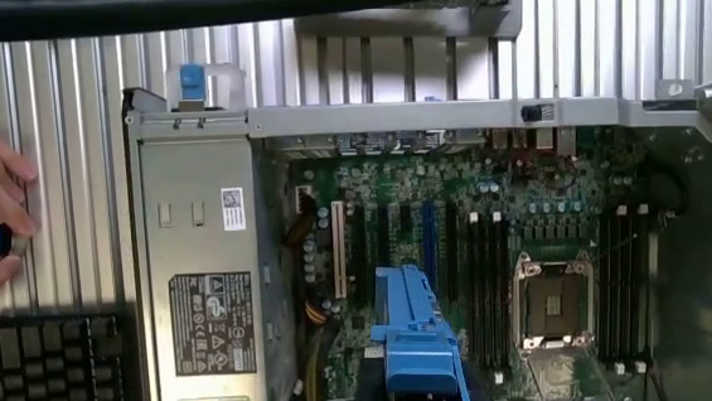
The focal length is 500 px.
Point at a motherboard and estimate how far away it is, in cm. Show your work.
Position in the image: (524, 227)
Opposite edges: (300, 277), (645, 277)
Size in pixels = 645 - 300 = 345 px
Physical size ≈ 32.4 cm
Distance from the camera = focal length · physical size / size in pixels = 500 · 32.4 / 345 = 47.0 cm
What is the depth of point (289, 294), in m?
0.406
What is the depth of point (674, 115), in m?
0.319
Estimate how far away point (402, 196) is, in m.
0.453
